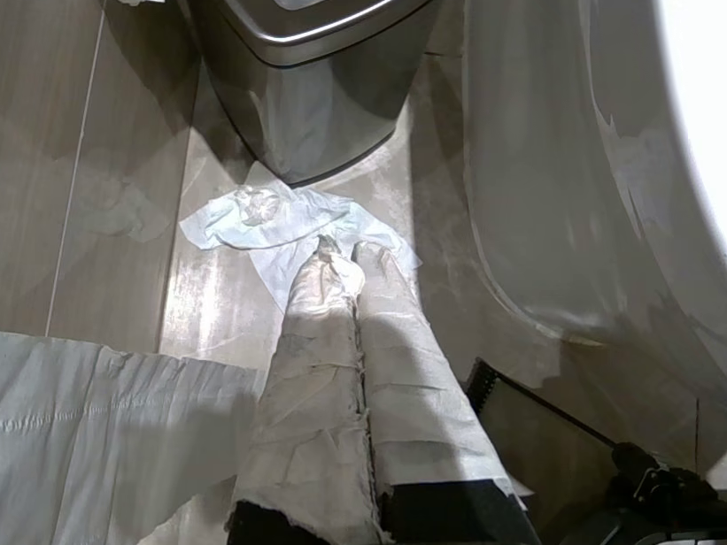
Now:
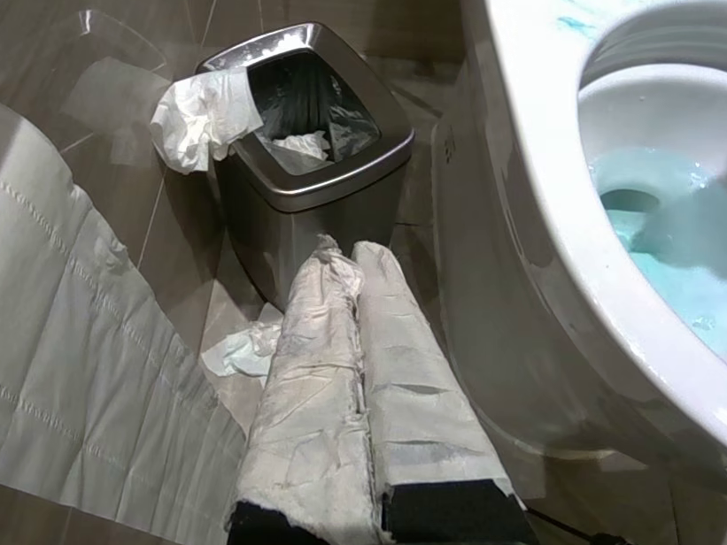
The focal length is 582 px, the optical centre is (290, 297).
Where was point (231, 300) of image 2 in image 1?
[212, 154]
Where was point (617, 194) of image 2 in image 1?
out of view
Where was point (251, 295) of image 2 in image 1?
[236, 147]
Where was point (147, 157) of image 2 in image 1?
out of view
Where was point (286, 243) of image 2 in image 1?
[276, 102]
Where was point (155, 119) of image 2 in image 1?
out of view
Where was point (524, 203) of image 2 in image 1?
[636, 87]
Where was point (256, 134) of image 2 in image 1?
out of view
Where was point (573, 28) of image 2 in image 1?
out of view
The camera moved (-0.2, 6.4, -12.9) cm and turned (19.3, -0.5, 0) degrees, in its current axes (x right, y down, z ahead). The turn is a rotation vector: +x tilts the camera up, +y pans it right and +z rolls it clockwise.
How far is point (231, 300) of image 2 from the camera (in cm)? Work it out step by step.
In image 1: (212, 154)
Lens distortion: small
With the camera's turn undone = (212, 154) rotated by (-19.3, 0.5, 0) degrees = (219, 353)
Disparity in y = 353 - 300 = 53 px
Pixels from centre = 353 - 297 = 56 px
Depth = (focal length × move down - pixels from centre × move ahead) / disparity = (582 × 6.4 - 56 × (-12.9)) / 53 = (3724.8 - (-722.4)) / 53 = 4447.2 / 53 = 83.9 cm
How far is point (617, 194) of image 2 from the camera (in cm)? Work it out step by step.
In image 1: out of view, so can't triangulate
Depth ≈ 59.6 cm
